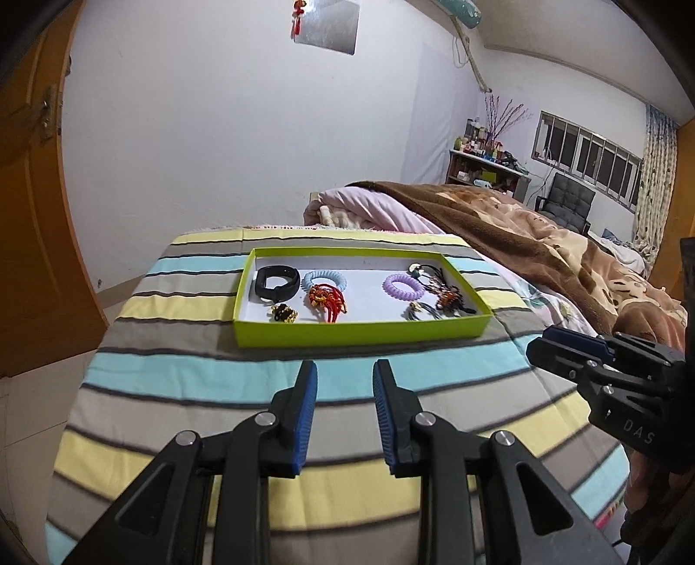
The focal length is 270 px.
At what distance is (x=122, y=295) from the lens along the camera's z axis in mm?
976

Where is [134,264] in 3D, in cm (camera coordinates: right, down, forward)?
(-99.3, -16.2, 98.1)

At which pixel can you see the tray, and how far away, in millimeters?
(361, 334), 250 millimeters

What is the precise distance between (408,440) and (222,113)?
1.31 metres

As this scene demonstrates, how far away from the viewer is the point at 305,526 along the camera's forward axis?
0.403 feet

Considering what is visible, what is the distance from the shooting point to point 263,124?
1043mm

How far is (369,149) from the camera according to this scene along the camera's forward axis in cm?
152.0

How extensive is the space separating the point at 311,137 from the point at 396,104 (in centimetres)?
71.4

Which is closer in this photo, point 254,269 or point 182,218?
point 254,269

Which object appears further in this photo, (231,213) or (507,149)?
(507,149)

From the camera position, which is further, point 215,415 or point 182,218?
point 182,218

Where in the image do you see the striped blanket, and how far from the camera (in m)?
(196,378), 0.204 m

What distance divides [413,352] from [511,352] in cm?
13.3

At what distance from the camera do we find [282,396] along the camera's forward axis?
0.09m

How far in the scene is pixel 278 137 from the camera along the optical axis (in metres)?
1.13

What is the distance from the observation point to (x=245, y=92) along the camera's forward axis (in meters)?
0.89

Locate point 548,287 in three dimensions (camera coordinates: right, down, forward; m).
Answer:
(0.500, -0.026, 0.504)

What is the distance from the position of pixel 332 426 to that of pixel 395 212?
0.59 meters

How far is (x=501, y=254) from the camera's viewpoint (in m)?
0.65
